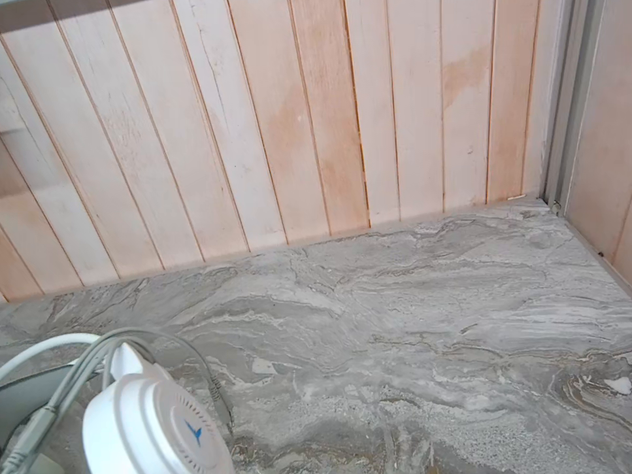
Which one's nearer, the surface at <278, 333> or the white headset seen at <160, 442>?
The white headset seen at <160, 442>.
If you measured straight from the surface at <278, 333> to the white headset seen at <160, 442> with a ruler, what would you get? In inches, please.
About 13.0 inches.
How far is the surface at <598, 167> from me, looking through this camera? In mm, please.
About 590 millimeters.
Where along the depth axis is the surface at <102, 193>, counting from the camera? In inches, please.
About 26.5 inches.
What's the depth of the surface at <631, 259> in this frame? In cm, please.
About 54.8 centimeters.
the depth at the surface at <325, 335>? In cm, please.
About 51.7 centimeters.
